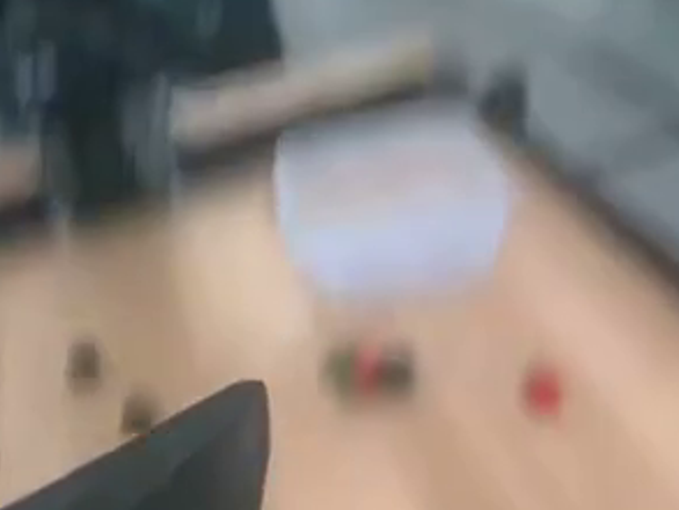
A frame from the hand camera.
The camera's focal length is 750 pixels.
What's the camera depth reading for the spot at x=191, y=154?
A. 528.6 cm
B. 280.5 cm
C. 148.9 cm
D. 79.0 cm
D. 79.0 cm
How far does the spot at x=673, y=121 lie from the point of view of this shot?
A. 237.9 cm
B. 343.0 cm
A. 237.9 cm
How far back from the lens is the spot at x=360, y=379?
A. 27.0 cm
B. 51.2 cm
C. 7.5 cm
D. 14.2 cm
B. 51.2 cm
